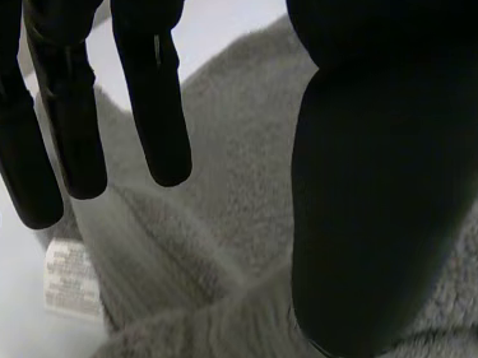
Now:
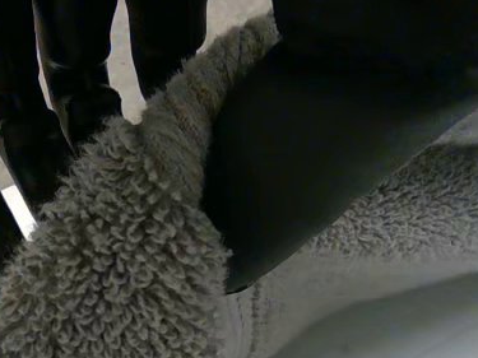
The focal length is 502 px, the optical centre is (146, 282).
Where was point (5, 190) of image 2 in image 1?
out of view
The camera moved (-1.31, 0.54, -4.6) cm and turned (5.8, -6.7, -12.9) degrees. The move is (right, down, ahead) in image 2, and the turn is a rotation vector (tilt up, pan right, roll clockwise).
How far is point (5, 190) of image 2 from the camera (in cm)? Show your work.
Match in image 1: out of view, so can't triangulate
Depth ~ 66.7 cm
